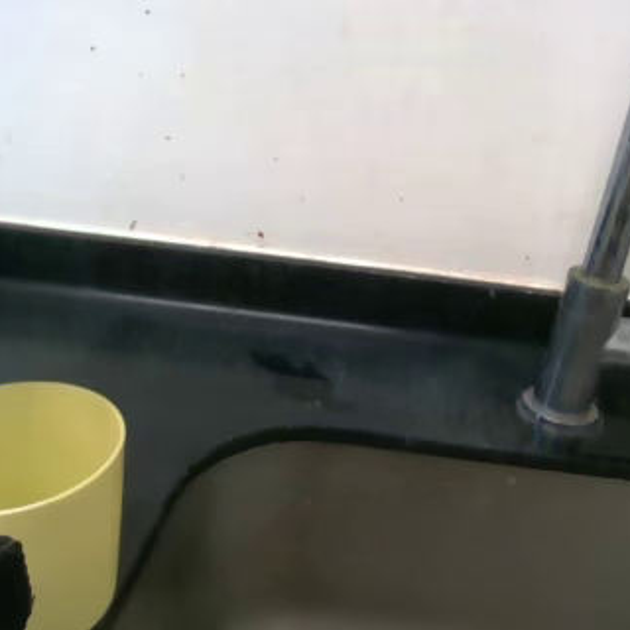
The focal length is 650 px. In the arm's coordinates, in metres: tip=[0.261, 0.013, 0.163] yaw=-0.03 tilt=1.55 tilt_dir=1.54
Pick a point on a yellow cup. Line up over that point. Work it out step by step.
Yellow cup: at (2, 463)
Going straight down, the gripper lands: below the picture
Error right in the picture ≈ -0.133 m
Error up in the picture ≈ 0.134 m
Picture right, in the arm's axes = (cos(yaw), sin(yaw)) = (cos(-0.03), sin(-0.03)) = (1.000, -0.030)
Picture up, in the arm's axes = (-sin(yaw), cos(yaw)) = (0.030, 1.000)
Move = error right · picture right + error up · picture up = -0.133 · (1.000, -0.030) + 0.134 · (0.030, 1.000) = (-0.129, 0.138) m
New position = tip + move = (0.261, 0.013) + (-0.129, 0.138) = (0.132, 0.151) m
Distance to move = √((-0.129)² + 0.138²) = 0.189 m
Lined up already (within 0.02 m)? 0.189 ≥ 0.02, so no
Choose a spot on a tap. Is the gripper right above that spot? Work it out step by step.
Tap: at (599, 337)
Going straight down, the gripper lands: below the picture
Error right in the picture ≈ 0.156 m
Error up in the picture ≈ 0.279 m
Picture right, in the arm's axes = (cos(yaw), sin(yaw)) = (cos(-0.03), sin(-0.03)) = (1.000, -0.030)
Picture up, in the arm's axes = (-sin(yaw), cos(yaw)) = (0.030, 1.000)
Move = error right · picture right + error up · picture up = 0.156 · (1.000, -0.030) + 0.279 · (0.030, 1.000) = (0.164, 0.274) m
New position = tip + move = (0.261, 0.013) + (0.164, 0.274) = (0.425, 0.287) m
Distance to move = √(0.164² + 0.274²) = 0.319 m
Lined up (within 0.02 m)? 0.319 ≥ 0.02, so no
